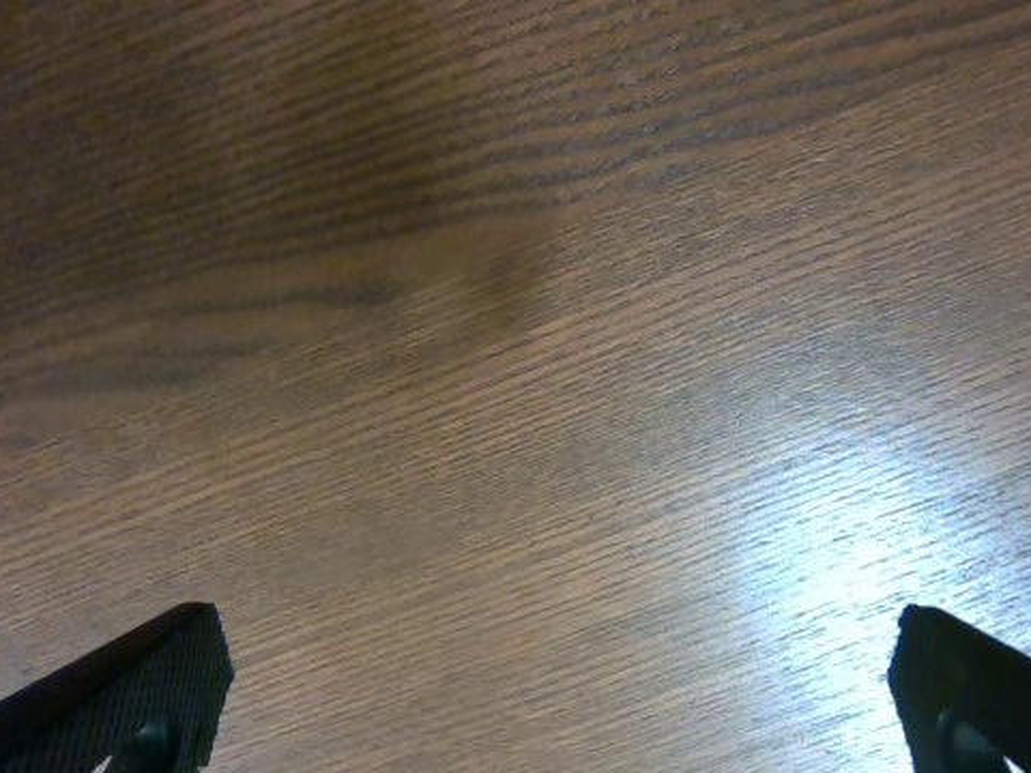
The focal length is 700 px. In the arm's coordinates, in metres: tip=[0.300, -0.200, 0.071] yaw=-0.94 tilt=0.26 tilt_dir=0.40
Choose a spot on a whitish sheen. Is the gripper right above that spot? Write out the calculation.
Whitish sheen: pixel (849, 505)
Going straight down, the gripper lands at: (534, 464)
Gap right in the image ≈ 0.082 m
Gap up in the image ≈ -0.012 m
Image right, in the arm's axes = (cos(yaw), sin(yaw)) = (cos(-0.94), sin(-0.94)) = (0.590, -0.808)
Image up, in the arm's axes = (-sin(yaw), cos(yaw)) = (0.808, 0.590)
Move = gap right × image right + gap up × image up = 0.082 × (0.590, -0.808) + (-0.012) × (0.808, 0.590) = (0.039, -0.073) m
New position = tip + move = (0.300, -0.200) + (0.039, -0.073) = (0.339, -0.273) m
Distance to move = √(0.039² + (-0.073)²) = 0.083 m
Lined up (within 0.02 m)? 0.083 ≥ 0.02, so no
